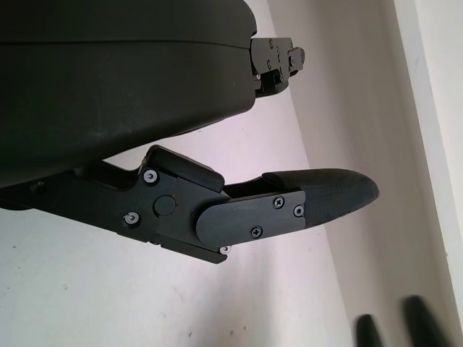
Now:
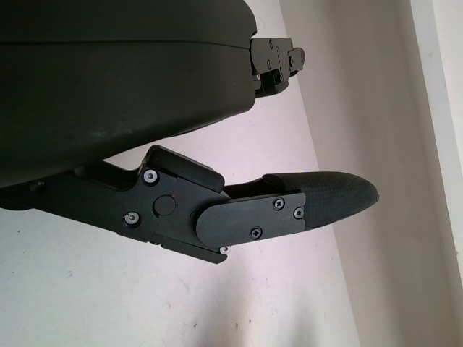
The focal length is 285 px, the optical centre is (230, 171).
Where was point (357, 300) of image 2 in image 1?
[351, 302]
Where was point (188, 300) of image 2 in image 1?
[183, 309]
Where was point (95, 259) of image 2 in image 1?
[91, 273]
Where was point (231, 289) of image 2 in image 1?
[225, 297]
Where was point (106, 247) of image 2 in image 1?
[101, 260]
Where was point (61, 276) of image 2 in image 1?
[56, 291]
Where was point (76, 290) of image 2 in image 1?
[72, 304]
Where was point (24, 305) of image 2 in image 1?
[20, 321]
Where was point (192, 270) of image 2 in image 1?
[186, 280]
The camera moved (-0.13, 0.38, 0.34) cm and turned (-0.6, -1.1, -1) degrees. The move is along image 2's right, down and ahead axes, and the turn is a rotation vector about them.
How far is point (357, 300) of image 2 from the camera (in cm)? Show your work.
Match in image 1: (351, 302)
Lens distortion: small
Without the rotation = (351, 302) rotated by (0.6, 1.1, 1) degrees = (355, 302)
Shift in x = 355 - 357 = -2 px, too small to triangulate
Depth ~ 40.6 cm
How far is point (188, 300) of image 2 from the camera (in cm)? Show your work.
Match in image 1: (183, 309)
Lens distortion: small
Without the rotation = (183, 309) rotated by (0.6, 1.1, 1) degrees = (186, 304)
Shift in y = 304 - 300 = 4 px, too small to triangulate
Depth ~ 14.5 cm
